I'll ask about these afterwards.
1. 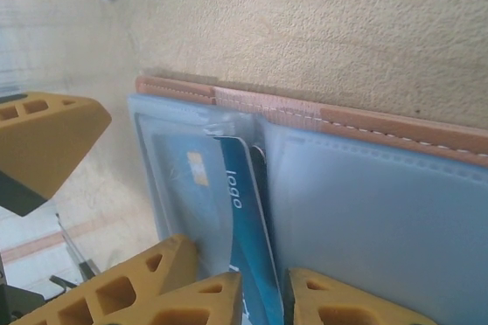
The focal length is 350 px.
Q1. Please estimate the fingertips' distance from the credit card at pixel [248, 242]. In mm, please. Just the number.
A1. 13

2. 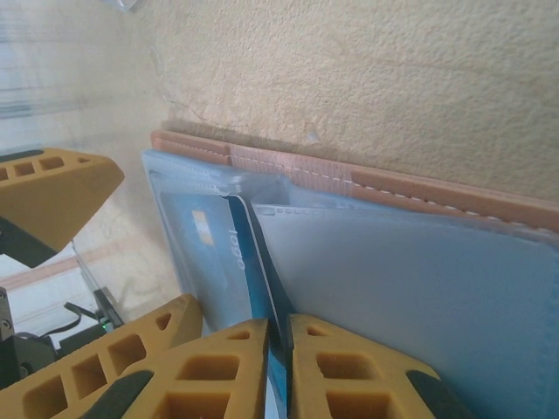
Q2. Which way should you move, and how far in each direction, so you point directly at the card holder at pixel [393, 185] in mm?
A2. right: 21, then up: 47

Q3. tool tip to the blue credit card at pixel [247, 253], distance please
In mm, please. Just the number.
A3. 23

